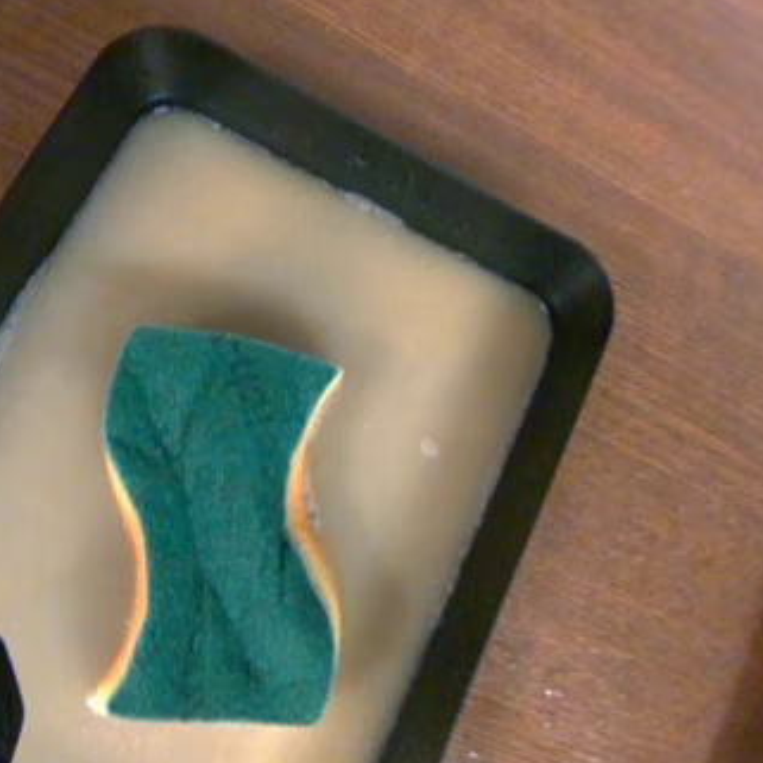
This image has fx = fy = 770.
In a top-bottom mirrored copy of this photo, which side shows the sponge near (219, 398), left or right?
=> Left
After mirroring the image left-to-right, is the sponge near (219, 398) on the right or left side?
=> Right
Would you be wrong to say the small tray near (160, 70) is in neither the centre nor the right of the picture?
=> No
